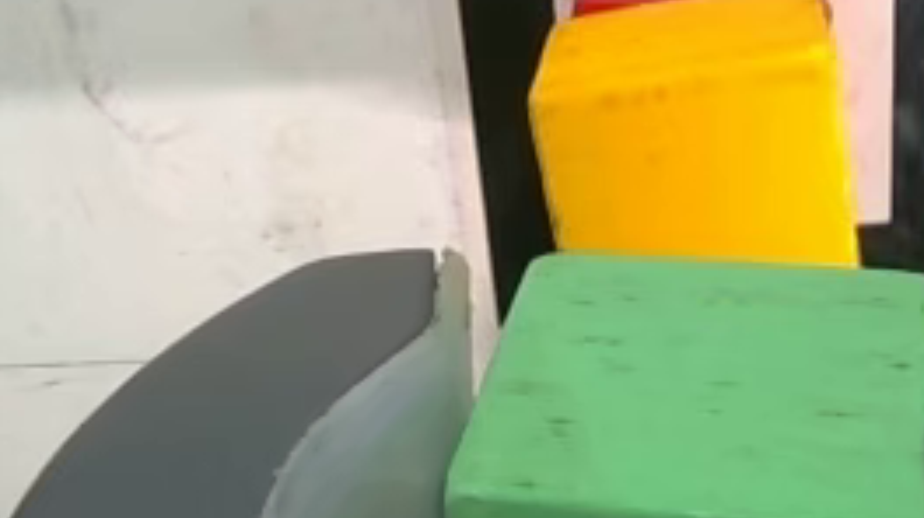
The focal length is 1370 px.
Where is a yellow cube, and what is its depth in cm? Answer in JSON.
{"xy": [687, 117], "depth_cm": 18.1}
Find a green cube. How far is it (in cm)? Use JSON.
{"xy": [701, 516], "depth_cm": 10.0}
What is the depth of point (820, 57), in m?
0.175
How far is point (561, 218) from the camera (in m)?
0.192
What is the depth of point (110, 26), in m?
0.269
